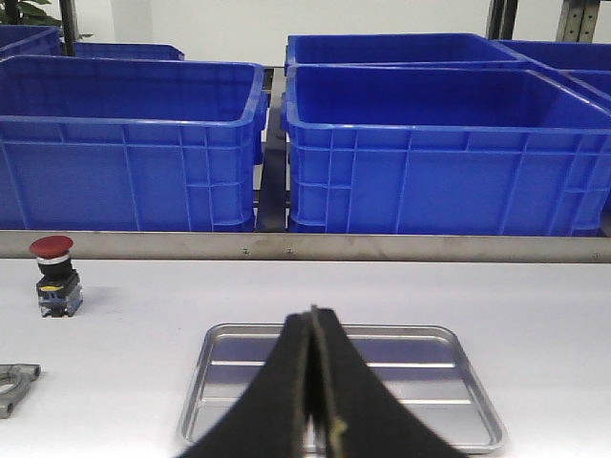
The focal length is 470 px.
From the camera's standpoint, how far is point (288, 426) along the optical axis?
68 mm

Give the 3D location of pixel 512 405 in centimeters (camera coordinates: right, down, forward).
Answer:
(16.8, 15.1, 38.1)

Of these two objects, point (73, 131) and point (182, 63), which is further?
point (182, 63)

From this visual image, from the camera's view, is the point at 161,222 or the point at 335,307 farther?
the point at 161,222

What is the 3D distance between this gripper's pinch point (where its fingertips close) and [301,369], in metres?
0.031

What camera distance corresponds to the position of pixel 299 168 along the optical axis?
0.578 metres

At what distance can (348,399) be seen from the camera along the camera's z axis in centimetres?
7.6

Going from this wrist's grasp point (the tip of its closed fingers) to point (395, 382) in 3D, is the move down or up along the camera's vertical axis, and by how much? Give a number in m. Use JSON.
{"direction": "down", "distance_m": 0.107}

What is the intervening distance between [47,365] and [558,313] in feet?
1.658

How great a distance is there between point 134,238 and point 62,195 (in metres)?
0.098

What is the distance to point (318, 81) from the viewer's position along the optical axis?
821mm

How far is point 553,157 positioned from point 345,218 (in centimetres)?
25.6

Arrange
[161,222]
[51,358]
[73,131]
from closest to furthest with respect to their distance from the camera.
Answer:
[51,358]
[73,131]
[161,222]

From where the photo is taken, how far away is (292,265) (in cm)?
59.7

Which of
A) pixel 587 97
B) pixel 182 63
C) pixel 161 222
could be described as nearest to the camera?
pixel 161 222

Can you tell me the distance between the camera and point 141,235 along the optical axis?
599 millimetres

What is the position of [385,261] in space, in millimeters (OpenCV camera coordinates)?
(107, 57, 609)

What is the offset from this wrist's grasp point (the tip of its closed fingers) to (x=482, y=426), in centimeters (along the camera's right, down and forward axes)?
(13.3, 12.5, 24.1)

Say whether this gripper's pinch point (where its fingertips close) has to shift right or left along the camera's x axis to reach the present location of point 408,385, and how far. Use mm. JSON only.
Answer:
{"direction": "right", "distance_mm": 85}

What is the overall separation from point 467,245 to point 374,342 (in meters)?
0.230

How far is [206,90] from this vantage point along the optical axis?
0.821 metres

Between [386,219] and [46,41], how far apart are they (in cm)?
84.9

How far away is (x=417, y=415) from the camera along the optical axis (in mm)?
366

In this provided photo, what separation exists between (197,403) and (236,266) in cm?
23.5

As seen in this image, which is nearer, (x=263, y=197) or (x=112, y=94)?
(x=263, y=197)

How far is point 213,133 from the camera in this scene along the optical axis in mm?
541

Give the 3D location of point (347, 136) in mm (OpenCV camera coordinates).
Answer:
(52, -94, 547)
